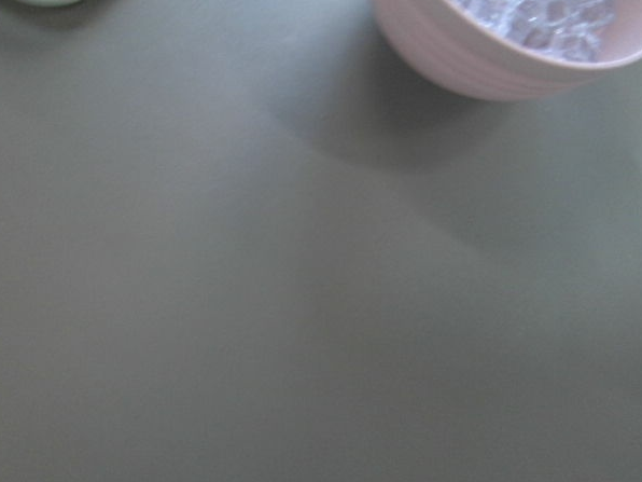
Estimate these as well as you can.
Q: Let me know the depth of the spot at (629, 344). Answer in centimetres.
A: About 34.4 centimetres.
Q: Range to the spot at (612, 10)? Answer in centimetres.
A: The depth is 31.5 centimetres.
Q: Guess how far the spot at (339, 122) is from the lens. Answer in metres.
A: Close to 0.304 metres.
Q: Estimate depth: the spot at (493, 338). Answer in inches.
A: Around 12.4 inches.
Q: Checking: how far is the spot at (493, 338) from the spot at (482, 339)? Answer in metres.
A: Roughly 0.009 metres in a straight line.
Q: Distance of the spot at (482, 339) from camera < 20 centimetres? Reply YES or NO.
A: NO.
